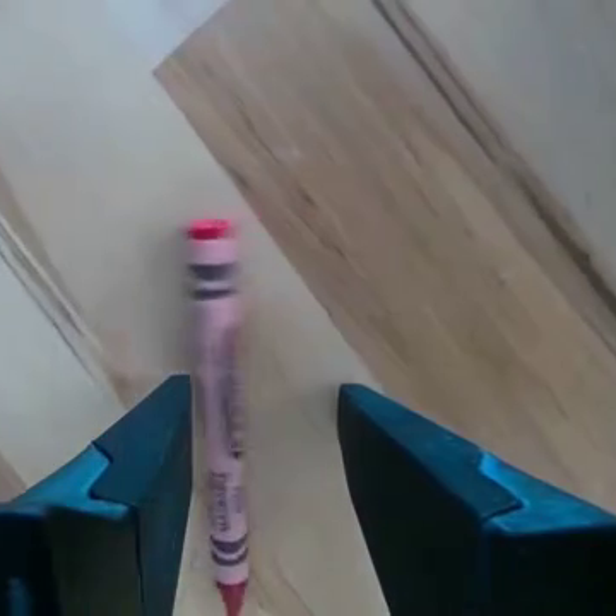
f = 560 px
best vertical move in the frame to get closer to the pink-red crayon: up
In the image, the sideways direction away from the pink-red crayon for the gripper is right.
